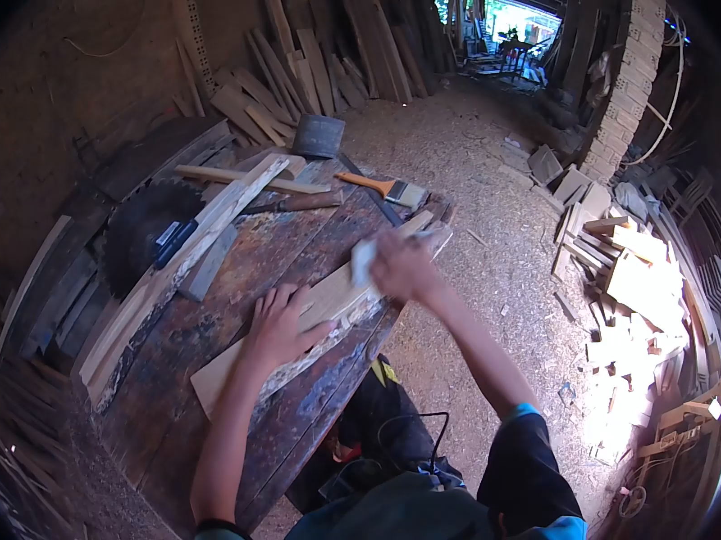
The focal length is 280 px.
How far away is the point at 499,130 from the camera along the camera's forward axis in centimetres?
219.2

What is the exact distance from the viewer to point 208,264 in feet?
1.39

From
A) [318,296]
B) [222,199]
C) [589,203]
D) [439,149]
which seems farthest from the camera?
[439,149]

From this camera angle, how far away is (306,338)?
344mm

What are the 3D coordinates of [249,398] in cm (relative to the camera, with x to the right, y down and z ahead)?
(-13.1, 15.3, 28.4)

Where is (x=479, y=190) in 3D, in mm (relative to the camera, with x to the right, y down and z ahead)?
(787, -529, 1661)

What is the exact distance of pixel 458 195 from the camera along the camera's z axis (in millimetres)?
1613

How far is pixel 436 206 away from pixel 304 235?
26.6 centimetres

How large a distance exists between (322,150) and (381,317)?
1.379ft

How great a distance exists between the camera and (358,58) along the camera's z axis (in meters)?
2.13

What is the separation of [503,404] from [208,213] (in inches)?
21.02

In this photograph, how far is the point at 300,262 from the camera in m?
0.46

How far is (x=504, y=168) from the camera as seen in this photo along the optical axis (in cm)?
183.2

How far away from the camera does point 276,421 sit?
314mm

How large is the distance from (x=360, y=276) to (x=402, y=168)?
5.096 ft

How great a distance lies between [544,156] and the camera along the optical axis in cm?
169.3

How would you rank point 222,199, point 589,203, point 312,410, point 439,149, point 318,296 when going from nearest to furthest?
point 312,410 < point 318,296 < point 222,199 < point 589,203 < point 439,149

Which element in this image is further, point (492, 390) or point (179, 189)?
point (179, 189)

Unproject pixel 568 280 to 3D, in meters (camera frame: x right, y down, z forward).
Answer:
(1.197, 0.051, 1.266)

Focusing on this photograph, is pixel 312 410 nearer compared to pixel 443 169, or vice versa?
pixel 312 410

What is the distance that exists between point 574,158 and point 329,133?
1.86 meters

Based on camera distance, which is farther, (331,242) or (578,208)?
(578,208)

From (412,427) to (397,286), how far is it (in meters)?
0.30
